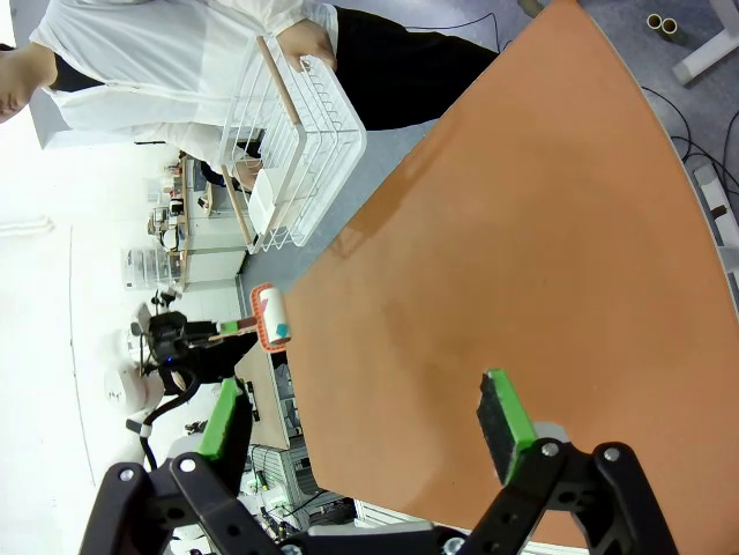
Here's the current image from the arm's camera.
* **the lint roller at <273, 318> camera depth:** 790 mm.
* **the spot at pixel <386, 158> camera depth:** 1972 mm.
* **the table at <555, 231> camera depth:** 422 mm.
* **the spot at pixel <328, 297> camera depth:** 1022 mm.
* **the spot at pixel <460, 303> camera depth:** 578 mm.
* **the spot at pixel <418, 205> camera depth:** 658 mm.
